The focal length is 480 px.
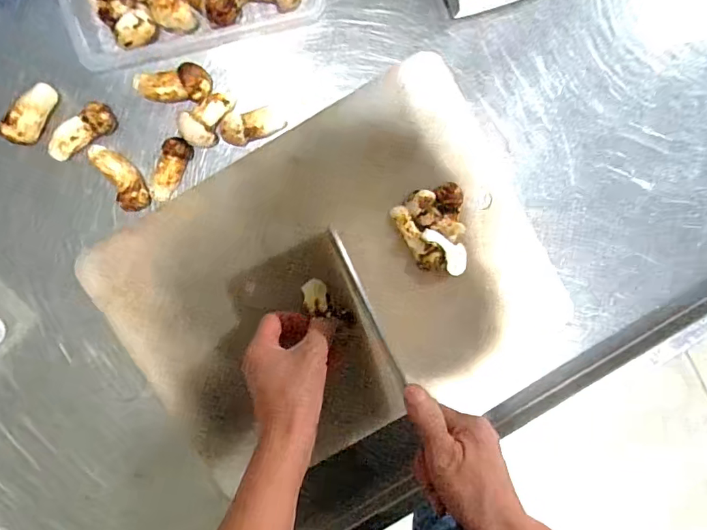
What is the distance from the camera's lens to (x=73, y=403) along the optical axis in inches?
18.83

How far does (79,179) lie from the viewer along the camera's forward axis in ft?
1.431

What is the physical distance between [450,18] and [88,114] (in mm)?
323

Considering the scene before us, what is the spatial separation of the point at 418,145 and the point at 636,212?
0.722 ft

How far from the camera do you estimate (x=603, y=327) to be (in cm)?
46.5

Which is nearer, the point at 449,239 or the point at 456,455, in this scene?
the point at 456,455

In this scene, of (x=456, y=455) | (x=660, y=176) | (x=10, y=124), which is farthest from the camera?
(x=660, y=176)

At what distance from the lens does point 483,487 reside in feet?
1.069

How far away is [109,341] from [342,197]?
26.3cm

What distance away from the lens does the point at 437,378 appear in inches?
18.37

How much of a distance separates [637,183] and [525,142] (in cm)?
11.3

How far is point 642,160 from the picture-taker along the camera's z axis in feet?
1.488

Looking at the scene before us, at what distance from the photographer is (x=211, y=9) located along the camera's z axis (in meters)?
0.386

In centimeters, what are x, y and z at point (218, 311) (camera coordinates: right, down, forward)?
(-12.9, 4.4, 45.8)

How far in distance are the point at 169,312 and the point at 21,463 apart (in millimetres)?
225

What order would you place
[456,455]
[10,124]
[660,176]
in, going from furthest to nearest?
[660,176] → [10,124] → [456,455]

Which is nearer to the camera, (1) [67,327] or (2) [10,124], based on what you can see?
(2) [10,124]

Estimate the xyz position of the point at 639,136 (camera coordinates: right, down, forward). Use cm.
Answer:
(26.7, -12.0, 45.0)

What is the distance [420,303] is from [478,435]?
0.468 feet

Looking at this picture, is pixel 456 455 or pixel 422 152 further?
pixel 422 152

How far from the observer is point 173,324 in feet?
1.498

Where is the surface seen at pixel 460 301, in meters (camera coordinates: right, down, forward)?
(0.101, 0.035, 0.454)

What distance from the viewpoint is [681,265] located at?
1.530 feet
